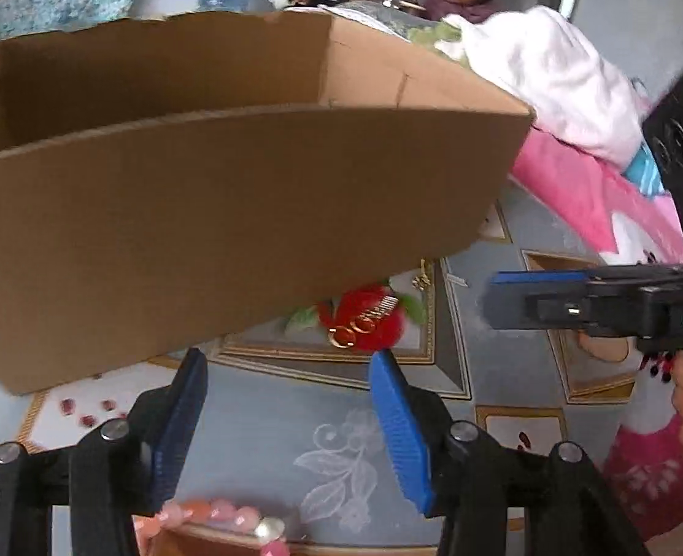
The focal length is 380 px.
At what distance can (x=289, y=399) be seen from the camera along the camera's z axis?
0.522ft

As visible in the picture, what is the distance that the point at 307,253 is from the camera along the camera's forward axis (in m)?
0.16

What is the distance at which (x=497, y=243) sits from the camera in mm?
282

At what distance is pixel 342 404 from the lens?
0.16 m

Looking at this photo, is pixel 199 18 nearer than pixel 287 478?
No

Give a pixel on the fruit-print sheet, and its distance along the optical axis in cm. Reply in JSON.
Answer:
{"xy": [284, 407], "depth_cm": 15.6}

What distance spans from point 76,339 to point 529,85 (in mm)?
646

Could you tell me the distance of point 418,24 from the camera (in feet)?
2.25

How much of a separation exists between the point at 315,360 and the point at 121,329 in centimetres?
8.9

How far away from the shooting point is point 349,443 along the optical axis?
15.2cm

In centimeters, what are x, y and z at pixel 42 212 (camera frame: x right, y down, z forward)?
(-7.7, -1.7, 7.4)

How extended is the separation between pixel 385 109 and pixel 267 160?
4.5 cm

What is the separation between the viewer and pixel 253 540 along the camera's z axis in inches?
4.45

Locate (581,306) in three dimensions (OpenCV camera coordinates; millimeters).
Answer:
(90, 11, 120)

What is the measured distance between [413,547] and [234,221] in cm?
14.5

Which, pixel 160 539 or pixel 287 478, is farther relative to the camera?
pixel 287 478

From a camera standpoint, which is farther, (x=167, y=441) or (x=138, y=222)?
(x=138, y=222)

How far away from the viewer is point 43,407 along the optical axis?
4.66 inches
